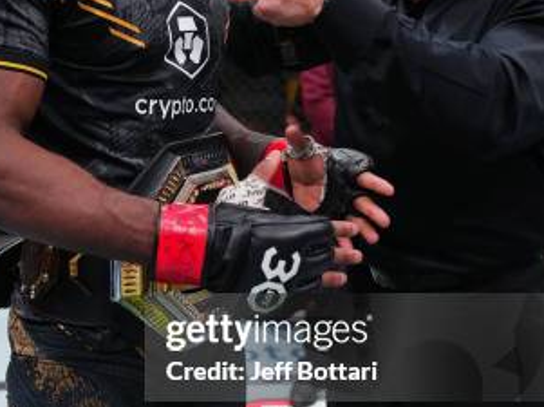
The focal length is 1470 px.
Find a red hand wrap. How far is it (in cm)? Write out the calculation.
Location: (181, 243)
Edge pixels: (176, 283), (188, 205)
Size in pixels = √((188 - 176)² + (283 - 205)²) = 79 px
Real size ≈ 11.8 cm
Distance = focal length · real size / size in pixels = 1470 · 11.8 / 79 = 219.6 cm
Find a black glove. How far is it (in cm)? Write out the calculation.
Location: (244, 250)
Edge pixels: (158, 245), (333, 255)
Size in pixels = √((333 - 158)² + (255 - 245)²) = 175 px
Real size ≈ 26.5 cm
Distance = focal length · real size / size in pixels = 1470 · 26.5 / 175 = 222.6 cm
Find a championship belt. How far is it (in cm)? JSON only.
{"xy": [93, 274], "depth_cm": 235.7}
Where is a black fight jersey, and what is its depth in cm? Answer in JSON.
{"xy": [87, 15], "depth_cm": 229.9}
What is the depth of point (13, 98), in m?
2.188
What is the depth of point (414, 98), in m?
2.394
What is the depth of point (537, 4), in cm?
256.7
